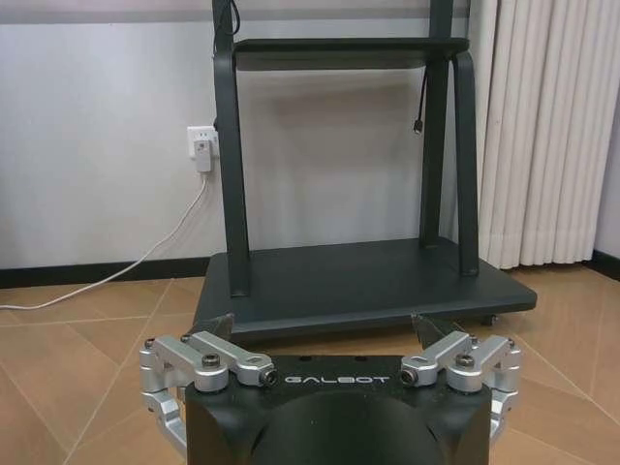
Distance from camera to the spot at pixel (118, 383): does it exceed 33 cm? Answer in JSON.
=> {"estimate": true}
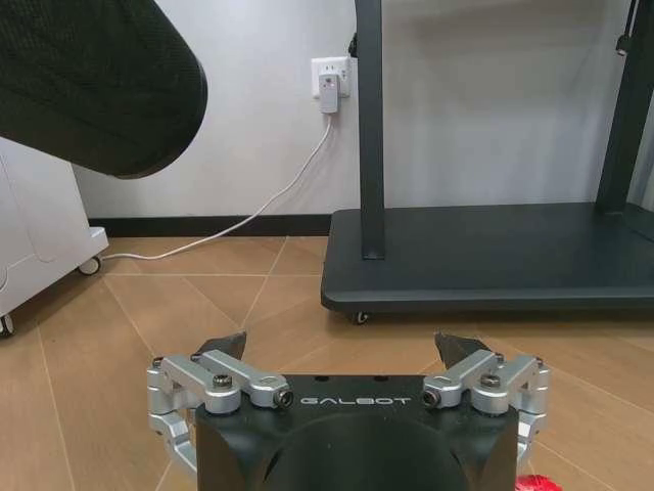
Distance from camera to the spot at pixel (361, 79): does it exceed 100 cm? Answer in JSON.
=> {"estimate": false}
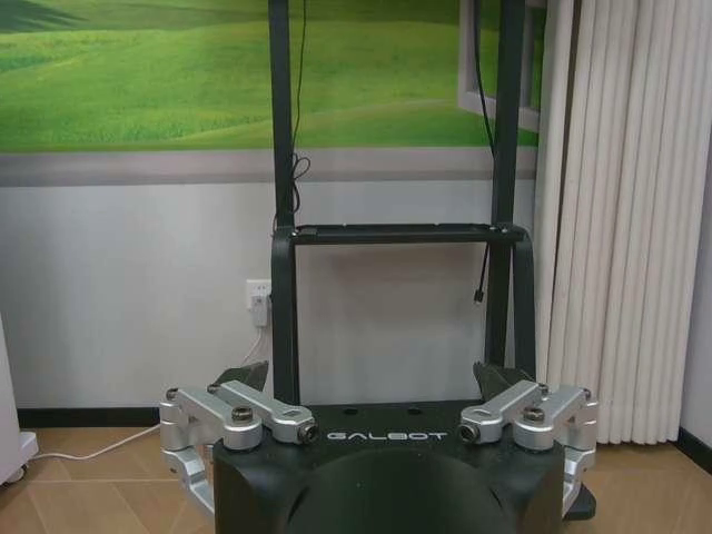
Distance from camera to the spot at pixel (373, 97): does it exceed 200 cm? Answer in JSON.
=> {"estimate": false}
